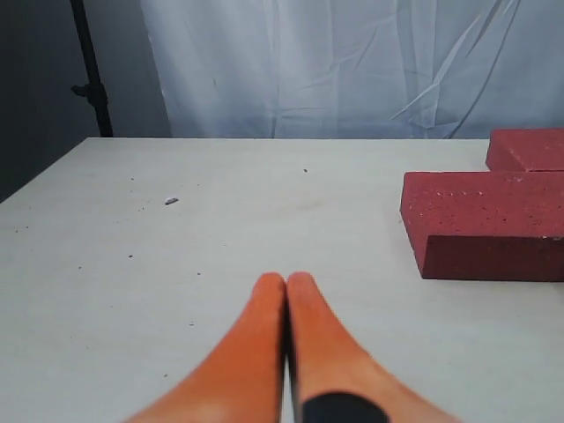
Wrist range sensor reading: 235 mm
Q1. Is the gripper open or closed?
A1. The gripper looks closed, with its fingers together.

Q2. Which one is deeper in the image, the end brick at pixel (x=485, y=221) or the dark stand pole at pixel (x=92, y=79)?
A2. The dark stand pole

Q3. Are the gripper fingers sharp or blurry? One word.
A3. Blurry

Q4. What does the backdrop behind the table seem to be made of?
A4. It seems to be made of fabric or thin sheeting.

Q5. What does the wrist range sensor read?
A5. The wrist range sensor reads 235 mm.

